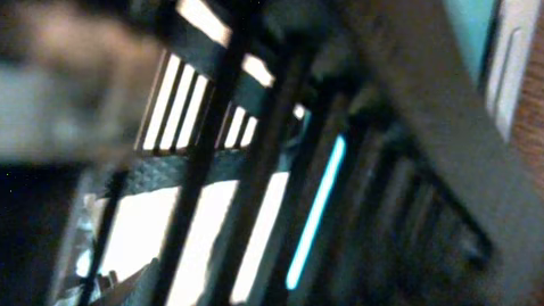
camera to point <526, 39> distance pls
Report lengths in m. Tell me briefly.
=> Point <526, 39> appears at a camera distance of 0.073m.
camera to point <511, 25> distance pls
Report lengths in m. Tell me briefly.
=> Point <511, 25> appears at a camera distance of 0.073m.
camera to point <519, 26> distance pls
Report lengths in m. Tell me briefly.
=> Point <519, 26> appears at a camera distance of 0.072m.
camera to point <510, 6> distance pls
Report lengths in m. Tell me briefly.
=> Point <510, 6> appears at a camera distance of 0.073m.
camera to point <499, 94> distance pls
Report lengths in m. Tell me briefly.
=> Point <499, 94> appears at a camera distance of 0.075m.
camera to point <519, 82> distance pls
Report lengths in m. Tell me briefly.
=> Point <519, 82> appears at a camera distance of 0.074m.
